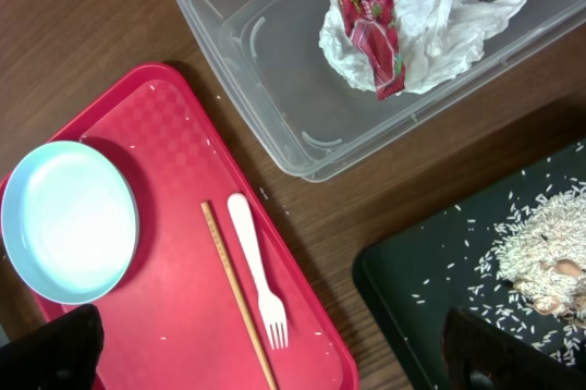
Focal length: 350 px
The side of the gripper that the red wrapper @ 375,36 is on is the right.
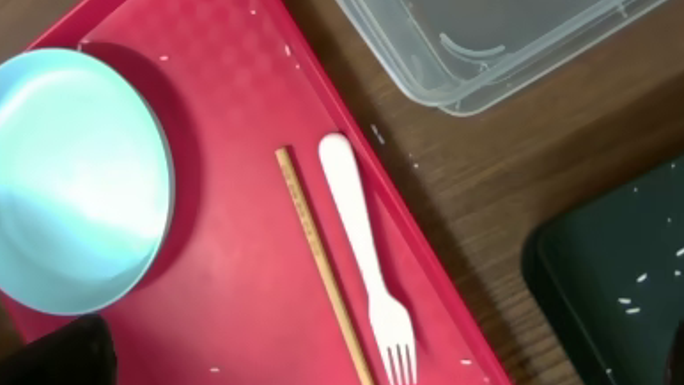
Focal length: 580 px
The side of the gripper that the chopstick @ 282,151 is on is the left.
